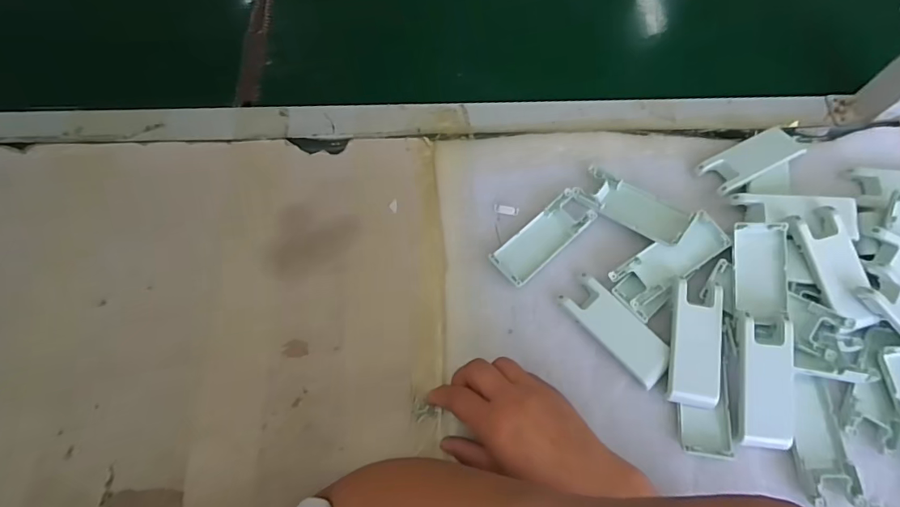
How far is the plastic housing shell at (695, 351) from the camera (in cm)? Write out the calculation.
Edges: (686, 279), (681, 404)
Actual span: about 10.3 cm
Span in pixels = sqrt((686 - 681)^2 + (404 - 279)^2) = 125 px
Focal length: about 450 px
Distance = focal length * actual span / span in pixels = 450 * 10.3 / 125 = 37.1 cm
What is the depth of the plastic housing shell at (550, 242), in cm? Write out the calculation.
Edges: (502, 274), (590, 196)
Actual span: about 10.8 cm
Span in pixels = sqrt((590 - 502)^2 + (274 - 196)^2) = 118 px
Distance = focal length * actual span / span in pixels = 450 * 10.8 / 118 = 41.2 cm
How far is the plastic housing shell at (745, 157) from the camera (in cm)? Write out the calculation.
Edges: (718, 191), (807, 146)
Actual span: about 9.7 cm
Span in pixels = sqrt((807 - 718)^2 + (191 - 146)^2) = 100 px
Distance = focal length * actual span / span in pixels = 450 * 9.7 / 100 = 43.6 cm
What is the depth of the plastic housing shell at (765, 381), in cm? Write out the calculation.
Edges: (782, 316), (783, 450)
Actual span: about 10.5 cm
Span in pixels = sqrt((783 - 782)^2 + (450 - 316)^2) = 134 px
Distance = focal length * actual span / span in pixels = 450 * 10.5 / 134 = 35.3 cm
